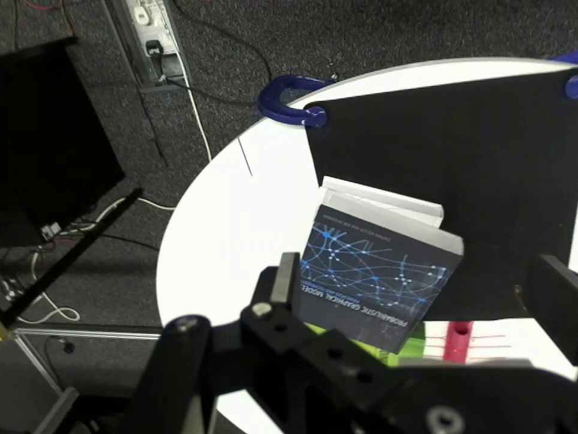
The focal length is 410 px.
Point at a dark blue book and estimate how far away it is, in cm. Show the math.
Location: (380, 258)
Endpoints: (305, 250), (434, 298)
Span in the image = sqrt((434 - 305)^2 + (298 - 250)^2) = 138 px
Actual span: about 20.5 cm
Distance = focal length * actual span / span in the image = 410 * 20.5 / 138 = 60.9 cm
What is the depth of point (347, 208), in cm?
56.6
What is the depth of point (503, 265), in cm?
66.6
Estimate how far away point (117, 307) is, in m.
2.034
